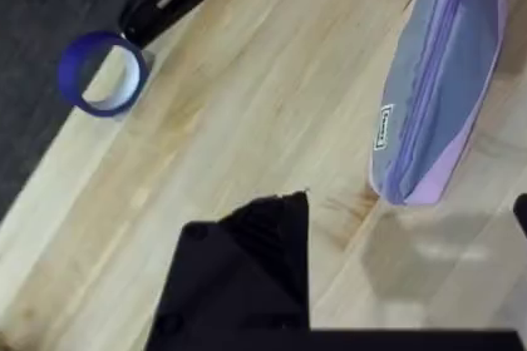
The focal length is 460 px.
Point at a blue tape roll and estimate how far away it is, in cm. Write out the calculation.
Pixel: (102, 39)
Endpoints: (63, 54), (139, 92)
Size in the image = sqrt((139 - 63)^2 + (92 - 54)^2) = 85 px
Actual size ≈ 9.5 cm
Distance from the camera = focal length * actual size / size in the image = 460 * 9.5 / 85 = 51.4 cm
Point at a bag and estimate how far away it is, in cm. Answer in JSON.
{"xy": [451, 40], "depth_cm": 34.8}
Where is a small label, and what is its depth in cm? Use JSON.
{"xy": [385, 109], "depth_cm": 39.5}
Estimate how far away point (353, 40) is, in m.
0.48
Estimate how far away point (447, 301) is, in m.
0.40
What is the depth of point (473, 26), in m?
0.36
